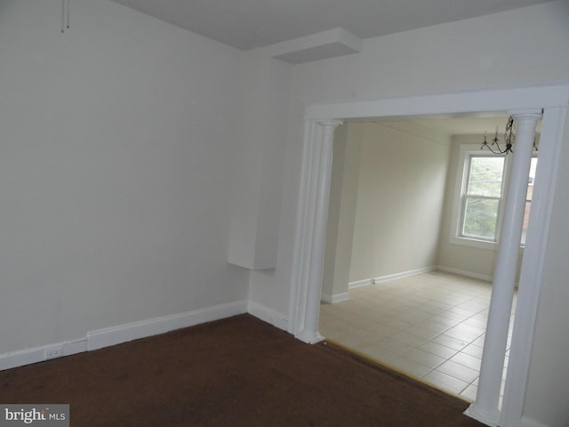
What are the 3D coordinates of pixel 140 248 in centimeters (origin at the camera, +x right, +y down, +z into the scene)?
(-118, 29, 321)

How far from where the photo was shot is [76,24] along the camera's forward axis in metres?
2.70

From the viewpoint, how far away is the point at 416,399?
8.86ft

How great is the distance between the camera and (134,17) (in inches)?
117

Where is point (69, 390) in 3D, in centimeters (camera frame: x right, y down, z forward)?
(-135, 112, 246)

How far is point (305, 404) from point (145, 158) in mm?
2179

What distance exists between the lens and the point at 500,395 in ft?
9.11

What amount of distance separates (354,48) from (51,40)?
7.05ft

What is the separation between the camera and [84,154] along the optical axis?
2.83m

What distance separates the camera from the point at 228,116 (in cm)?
366

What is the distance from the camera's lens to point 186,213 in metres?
3.48

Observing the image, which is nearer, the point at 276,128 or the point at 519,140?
the point at 519,140

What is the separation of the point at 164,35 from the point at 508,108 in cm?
258

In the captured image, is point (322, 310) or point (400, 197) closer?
point (322, 310)

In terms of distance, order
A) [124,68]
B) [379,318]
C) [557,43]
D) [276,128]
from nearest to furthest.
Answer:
[557,43]
[124,68]
[276,128]
[379,318]

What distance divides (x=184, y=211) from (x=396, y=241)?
380 centimetres

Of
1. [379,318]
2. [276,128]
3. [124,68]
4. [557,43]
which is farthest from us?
[379,318]

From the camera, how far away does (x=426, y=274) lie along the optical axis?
689cm

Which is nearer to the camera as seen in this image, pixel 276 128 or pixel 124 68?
pixel 124 68

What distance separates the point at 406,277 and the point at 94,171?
202 inches

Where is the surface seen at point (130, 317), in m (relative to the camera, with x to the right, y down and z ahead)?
(-1.27, 0.85, 3.23)

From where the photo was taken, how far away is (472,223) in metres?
7.09

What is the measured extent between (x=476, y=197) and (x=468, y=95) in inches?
196
